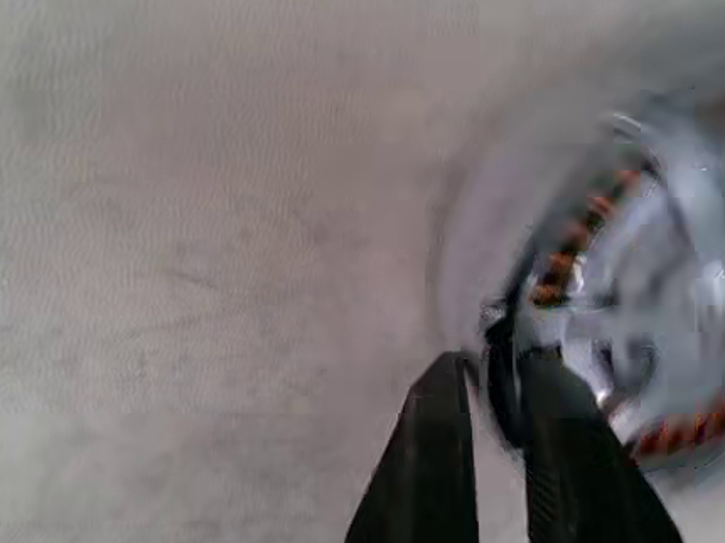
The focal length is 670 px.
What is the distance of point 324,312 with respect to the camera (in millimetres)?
112

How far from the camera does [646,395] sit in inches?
4.52

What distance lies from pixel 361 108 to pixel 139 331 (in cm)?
4.8

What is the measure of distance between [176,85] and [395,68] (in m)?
0.033

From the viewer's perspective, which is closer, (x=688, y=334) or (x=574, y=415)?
(x=574, y=415)

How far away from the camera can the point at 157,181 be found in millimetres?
97

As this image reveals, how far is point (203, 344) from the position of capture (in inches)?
4.22

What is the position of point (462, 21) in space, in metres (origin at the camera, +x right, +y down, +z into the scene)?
(0.016, -0.040, 0.106)

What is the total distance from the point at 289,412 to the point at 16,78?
6.5 cm

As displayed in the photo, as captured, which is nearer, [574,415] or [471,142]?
[574,415]

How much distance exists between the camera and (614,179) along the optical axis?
0.341ft

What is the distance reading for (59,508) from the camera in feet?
0.359

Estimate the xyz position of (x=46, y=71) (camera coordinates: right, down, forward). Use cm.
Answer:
(-4.1, -2.6, 8.9)

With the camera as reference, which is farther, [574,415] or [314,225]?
[314,225]

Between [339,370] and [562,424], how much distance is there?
49 mm

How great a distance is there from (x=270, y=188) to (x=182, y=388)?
0.115 ft

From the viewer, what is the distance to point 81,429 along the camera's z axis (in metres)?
0.106

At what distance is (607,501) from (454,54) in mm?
72

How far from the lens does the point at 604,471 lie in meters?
0.070

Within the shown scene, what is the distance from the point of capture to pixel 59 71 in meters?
0.090

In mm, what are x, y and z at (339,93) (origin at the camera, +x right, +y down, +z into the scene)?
(-3, -27, 102)
